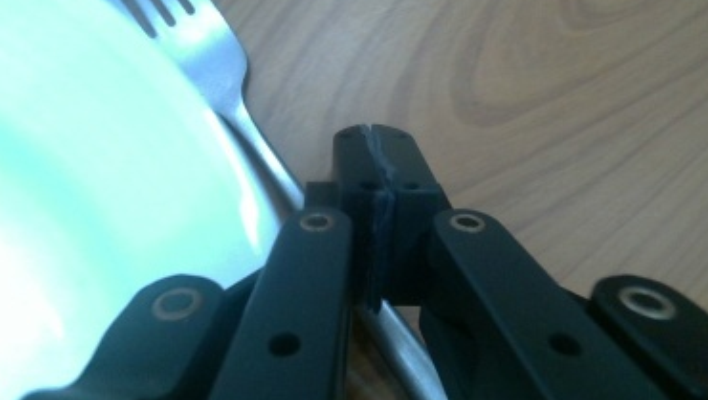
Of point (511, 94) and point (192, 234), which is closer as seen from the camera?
point (192, 234)

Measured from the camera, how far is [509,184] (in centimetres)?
11.9

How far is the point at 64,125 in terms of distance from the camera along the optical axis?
0.077 meters

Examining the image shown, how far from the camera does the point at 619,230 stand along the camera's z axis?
123mm

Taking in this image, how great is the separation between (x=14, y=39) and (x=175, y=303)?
0.060 m

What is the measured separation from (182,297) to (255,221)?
0.020 metres

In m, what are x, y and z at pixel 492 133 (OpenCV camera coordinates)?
(0.039, -0.019, 0.119)

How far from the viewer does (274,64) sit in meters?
0.110

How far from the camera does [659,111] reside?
0.423ft

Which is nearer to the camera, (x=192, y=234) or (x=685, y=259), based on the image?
(x=192, y=234)

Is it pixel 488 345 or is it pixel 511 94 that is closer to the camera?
pixel 488 345

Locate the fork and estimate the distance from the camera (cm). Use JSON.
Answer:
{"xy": [213, 66], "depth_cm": 10.6}

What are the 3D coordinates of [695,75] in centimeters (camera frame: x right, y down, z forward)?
(10.6, -3.9, 13.2)

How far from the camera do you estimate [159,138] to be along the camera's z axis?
0.252 ft

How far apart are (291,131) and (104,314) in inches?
2.46

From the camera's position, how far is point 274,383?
47 millimetres

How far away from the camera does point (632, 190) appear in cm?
12.5

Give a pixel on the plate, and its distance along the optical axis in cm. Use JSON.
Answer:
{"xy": [50, 180], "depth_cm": 8.1}

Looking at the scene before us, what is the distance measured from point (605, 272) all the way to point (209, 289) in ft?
0.365
